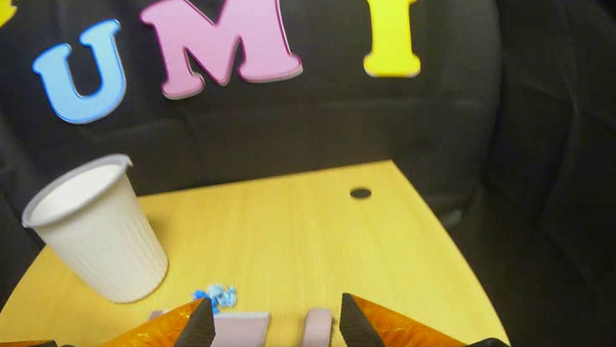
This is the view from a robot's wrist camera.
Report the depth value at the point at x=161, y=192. 70.8 centimetres
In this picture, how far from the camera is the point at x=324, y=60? 58.7 centimetres
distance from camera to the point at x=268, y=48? 54.8 centimetres
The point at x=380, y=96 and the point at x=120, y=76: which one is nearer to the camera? the point at x=120, y=76
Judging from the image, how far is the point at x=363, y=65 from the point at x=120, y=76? 59.2 centimetres
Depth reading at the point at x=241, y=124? 64.1 centimetres
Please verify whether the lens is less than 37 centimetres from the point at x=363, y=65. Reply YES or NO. NO
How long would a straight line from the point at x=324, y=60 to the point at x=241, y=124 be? 27.0 centimetres
